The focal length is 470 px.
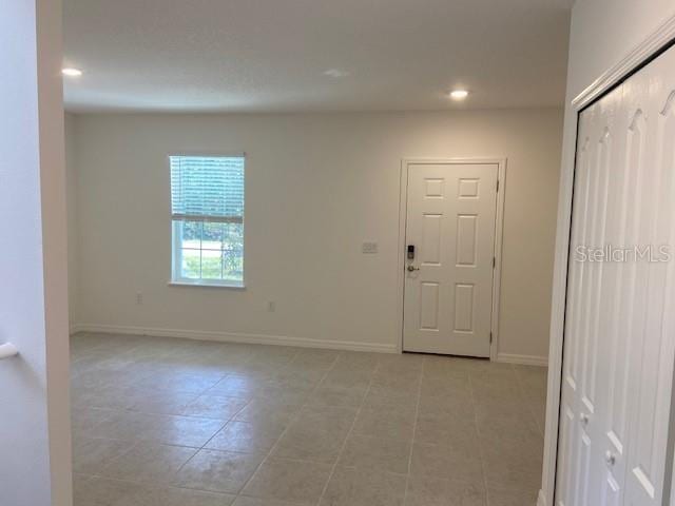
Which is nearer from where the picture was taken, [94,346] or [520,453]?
[520,453]

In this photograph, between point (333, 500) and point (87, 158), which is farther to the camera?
point (87, 158)

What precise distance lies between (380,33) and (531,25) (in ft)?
2.57

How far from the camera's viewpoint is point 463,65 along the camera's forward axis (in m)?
3.18

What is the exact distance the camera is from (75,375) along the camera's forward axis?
4.18 metres

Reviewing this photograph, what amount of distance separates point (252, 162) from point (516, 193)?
2.75 meters

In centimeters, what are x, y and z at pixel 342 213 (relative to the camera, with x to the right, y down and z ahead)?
(5, -42, 498)

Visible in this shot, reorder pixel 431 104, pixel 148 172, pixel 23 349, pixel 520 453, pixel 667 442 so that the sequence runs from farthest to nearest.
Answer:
pixel 148 172
pixel 431 104
pixel 520 453
pixel 23 349
pixel 667 442

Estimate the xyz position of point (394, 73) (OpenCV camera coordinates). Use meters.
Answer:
(0.41, -1.29, 3.38)

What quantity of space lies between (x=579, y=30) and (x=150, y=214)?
4642 millimetres

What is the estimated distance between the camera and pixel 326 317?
512 centimetres

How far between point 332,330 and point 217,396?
1652 mm

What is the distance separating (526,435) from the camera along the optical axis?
10.5 feet

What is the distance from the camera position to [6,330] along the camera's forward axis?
4.93ft

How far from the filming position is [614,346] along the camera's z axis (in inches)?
58.3

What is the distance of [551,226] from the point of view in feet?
15.0

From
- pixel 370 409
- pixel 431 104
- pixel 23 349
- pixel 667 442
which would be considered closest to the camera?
pixel 667 442

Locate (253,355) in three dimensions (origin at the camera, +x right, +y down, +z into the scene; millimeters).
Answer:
(-866, 1061, 4855)

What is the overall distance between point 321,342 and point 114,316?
252 cm

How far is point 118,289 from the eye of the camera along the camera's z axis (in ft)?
18.2

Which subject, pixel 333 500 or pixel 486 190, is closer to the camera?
pixel 333 500

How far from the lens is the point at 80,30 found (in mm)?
2654

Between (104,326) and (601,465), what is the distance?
215 inches
